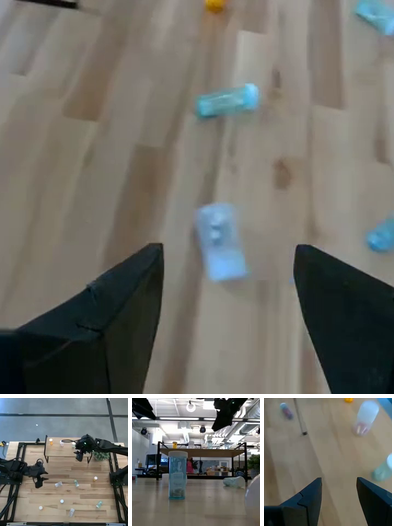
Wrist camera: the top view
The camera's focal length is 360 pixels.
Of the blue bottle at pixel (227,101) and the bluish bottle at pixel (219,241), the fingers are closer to the bluish bottle.
